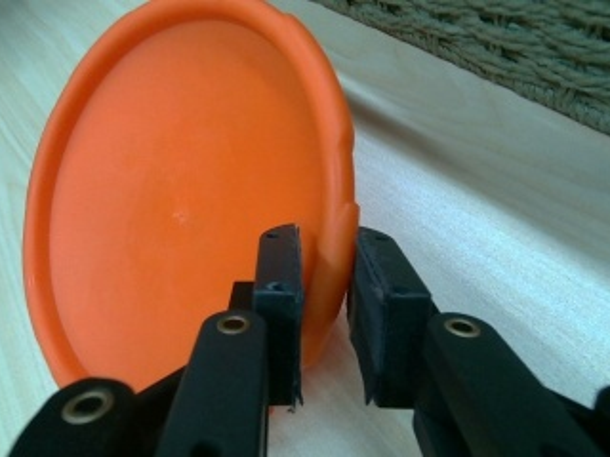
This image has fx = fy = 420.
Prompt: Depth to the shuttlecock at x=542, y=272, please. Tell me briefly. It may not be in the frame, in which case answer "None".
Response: None

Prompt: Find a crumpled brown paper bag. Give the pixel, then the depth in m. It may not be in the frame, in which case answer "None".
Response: None

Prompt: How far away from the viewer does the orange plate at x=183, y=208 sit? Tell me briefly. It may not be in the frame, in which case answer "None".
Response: The depth is 0.147 metres.

